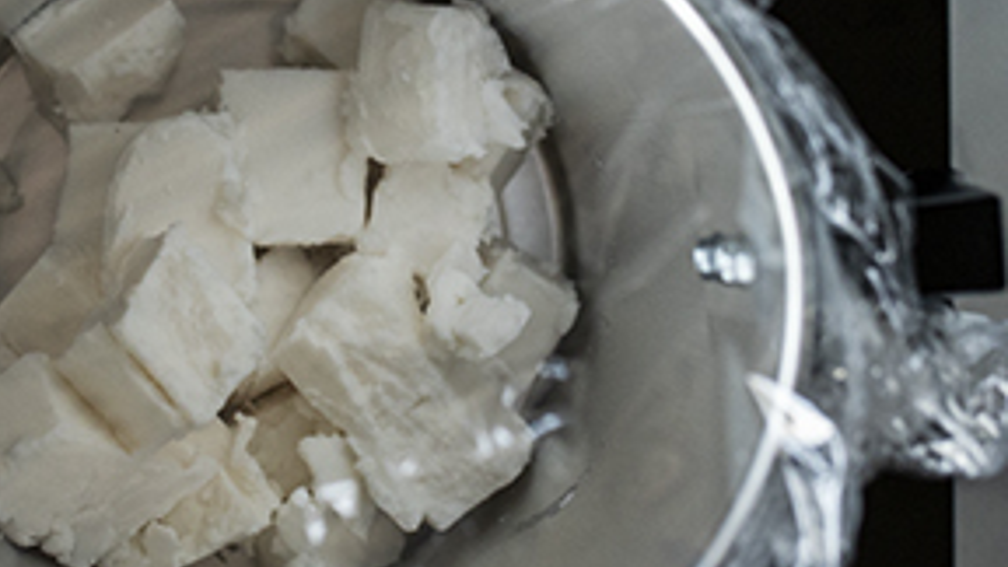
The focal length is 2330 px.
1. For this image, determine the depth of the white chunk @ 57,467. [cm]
Its depth is about 44.9 cm.
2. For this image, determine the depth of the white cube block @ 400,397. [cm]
Its depth is about 47.2 cm.
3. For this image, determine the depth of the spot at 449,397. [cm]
Its depth is about 47.2 cm.
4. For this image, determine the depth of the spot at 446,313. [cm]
Its depth is about 47.0 cm.
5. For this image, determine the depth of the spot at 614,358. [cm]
Its depth is about 48.4 cm.
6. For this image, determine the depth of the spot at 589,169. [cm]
Its depth is about 49.1 cm.
